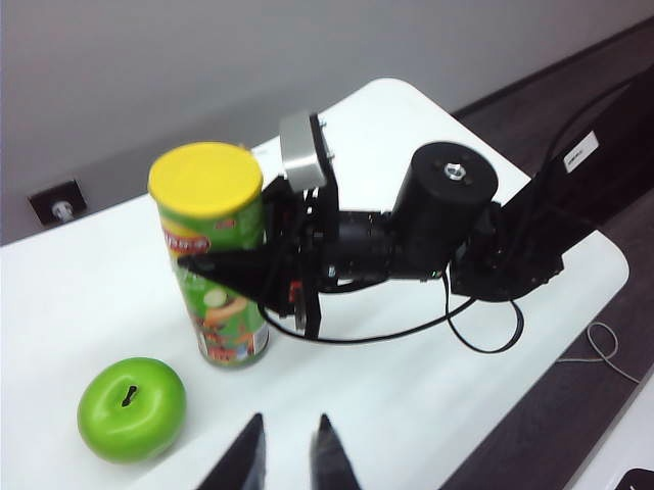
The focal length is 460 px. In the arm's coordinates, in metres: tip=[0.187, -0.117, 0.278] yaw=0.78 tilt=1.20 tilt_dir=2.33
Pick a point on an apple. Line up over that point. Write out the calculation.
Apple: pixel (133, 407)
Spot straight below the gripper: below the image
Gap right in the image ≈ -0.127 m
Gap up in the image ≈ 0.099 m
Image right, in the arm's axes = (cos(yaw), sin(yaw)) = (cos(0.78), sin(0.78)) = (0.711, 0.703)
Image up, in the arm's axes = (-sin(yaw), cos(yaw)) = (-0.703, 0.711)
Move = gap right · image right + gap up · image up = -0.127 · (0.711, 0.703) + 0.099 · (-0.703, 0.711) = (-0.160, -0.019) m
Goal = tip + move = (0.187, -0.117) + (-0.160, -0.019) = (0.027, -0.136) m
Length of the move = √((-0.160)² + (-0.019)²) = 0.161 m
Lined up before moving (within 0.02 m)? 0.161 ≥ 0.02, so no
